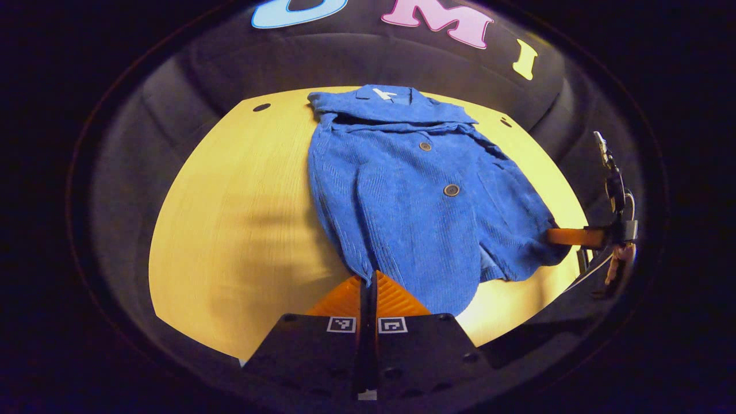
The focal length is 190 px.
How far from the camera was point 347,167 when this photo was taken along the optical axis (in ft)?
0.847

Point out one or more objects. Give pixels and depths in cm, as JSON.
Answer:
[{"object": "jacket", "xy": [402, 200], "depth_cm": 23.1}, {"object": "pale wooden table", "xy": [241, 230], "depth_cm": 20.6}]

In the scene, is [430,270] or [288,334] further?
[430,270]

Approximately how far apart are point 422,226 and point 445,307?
4.37 inches

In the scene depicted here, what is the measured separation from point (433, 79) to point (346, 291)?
2.412 feet

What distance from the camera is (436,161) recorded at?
0.871ft

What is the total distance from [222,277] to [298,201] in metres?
0.160

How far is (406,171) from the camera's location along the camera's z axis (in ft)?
0.862

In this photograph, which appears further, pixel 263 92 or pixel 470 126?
pixel 263 92

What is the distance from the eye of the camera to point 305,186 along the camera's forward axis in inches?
9.85

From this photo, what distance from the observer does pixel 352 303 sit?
10.6 centimetres

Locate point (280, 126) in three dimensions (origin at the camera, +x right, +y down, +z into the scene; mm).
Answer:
(-194, -212, 338)

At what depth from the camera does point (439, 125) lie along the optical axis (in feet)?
1.090

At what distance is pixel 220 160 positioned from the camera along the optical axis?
0.278 meters

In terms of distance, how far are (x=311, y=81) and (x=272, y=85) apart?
5.59 inches

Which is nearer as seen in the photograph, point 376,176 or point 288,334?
point 288,334

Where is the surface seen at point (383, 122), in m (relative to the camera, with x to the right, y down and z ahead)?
(0.032, -0.195, 0.319)

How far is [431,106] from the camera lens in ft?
1.321
